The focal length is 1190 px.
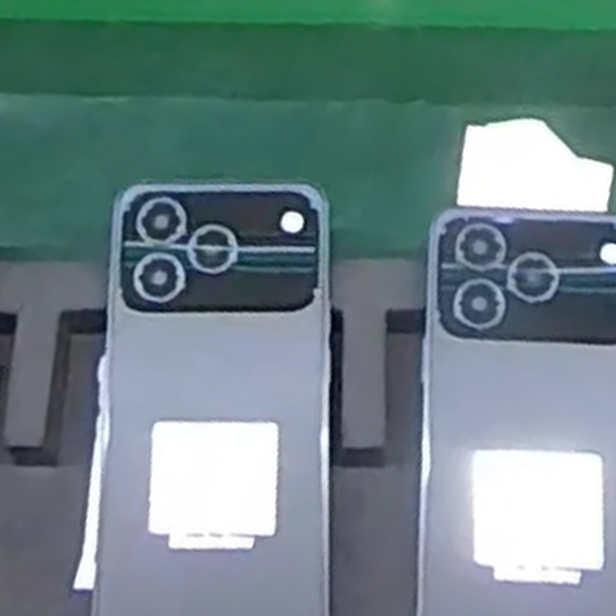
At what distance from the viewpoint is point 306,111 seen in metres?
0.491

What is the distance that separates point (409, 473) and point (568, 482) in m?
0.052

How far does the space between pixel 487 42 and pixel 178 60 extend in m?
0.129

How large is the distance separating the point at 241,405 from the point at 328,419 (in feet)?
0.097

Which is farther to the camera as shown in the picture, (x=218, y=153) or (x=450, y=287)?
(x=218, y=153)

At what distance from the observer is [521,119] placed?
1.558ft

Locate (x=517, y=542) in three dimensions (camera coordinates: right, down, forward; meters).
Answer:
(0.068, 0.076, 0.391)

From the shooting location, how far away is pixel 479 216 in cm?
41.7

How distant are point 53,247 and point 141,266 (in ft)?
0.226

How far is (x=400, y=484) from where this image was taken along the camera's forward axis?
1.311 ft

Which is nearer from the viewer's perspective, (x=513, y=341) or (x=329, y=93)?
(x=513, y=341)

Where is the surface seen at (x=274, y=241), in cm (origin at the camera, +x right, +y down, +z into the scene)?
(-1.2, -2.3, 41.7)

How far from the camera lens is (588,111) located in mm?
479

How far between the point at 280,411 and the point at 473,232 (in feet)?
0.298

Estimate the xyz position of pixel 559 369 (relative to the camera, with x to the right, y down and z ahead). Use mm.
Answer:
(86, 21, 407)

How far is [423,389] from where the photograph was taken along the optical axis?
404 millimetres

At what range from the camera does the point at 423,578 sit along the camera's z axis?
39.1 centimetres

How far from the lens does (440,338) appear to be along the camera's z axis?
40.9 cm

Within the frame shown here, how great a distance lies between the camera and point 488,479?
1.297ft

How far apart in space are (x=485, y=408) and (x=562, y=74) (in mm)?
156

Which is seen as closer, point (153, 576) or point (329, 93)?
point (153, 576)
